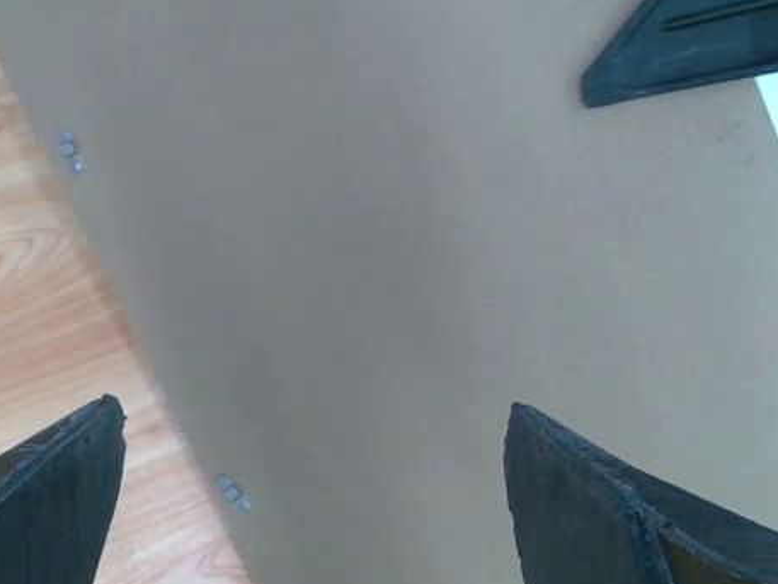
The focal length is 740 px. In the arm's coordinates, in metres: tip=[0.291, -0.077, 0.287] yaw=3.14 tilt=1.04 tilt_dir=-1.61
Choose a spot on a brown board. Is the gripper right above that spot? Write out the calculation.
Brown board: at (412, 246)
Spot straight below the gripper: (279, 431)
Gap right in the image ≈ 0.056 m
Gap up in the image ≈ 0.082 m
Image right, in the arm's axes = (cos(yaw), sin(yaw)) = (cos(3.14), sin(3.14)) = (-1.000, 0.002)
Image up, in the arm's axes = (-sin(yaw), cos(yaw)) = (-0.002, -1.000)
Move = gap right * image right + gap up * image up = 0.056 * (-1.000, 0.002) + 0.082 * (-0.002, -1.000) = (-0.056, -0.082) m
Goal = tip + move = (0.291, -0.077) + (-0.056, -0.082) = (0.235, -0.159) m
Length of the move = sqrt((-0.056)^2 + (-0.082)^2) = 0.099 m
Lined up (within 0.02 m)? 0.099 >= 0.02, so no
